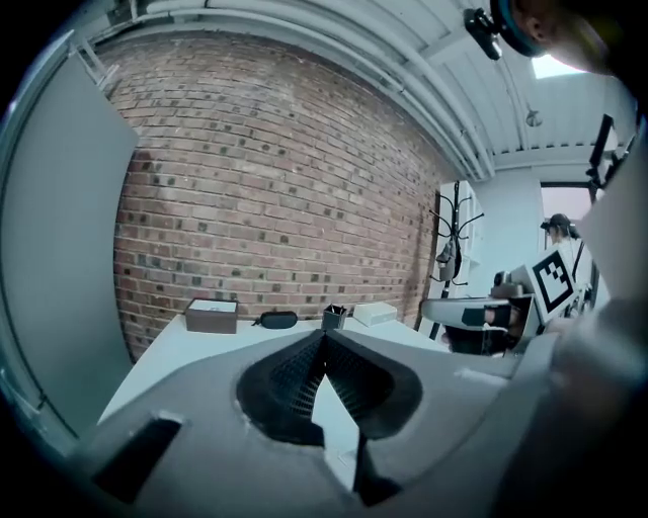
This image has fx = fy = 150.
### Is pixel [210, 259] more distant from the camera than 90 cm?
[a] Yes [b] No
[b]

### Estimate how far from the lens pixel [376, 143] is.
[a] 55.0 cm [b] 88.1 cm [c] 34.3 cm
[b]

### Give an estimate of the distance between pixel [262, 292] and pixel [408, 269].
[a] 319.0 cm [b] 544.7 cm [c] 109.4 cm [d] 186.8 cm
[c]

